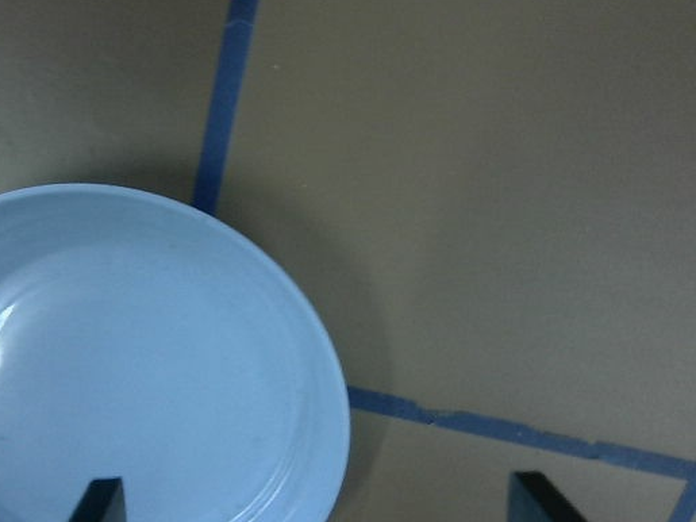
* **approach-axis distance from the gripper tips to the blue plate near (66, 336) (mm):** 103
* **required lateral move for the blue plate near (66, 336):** left
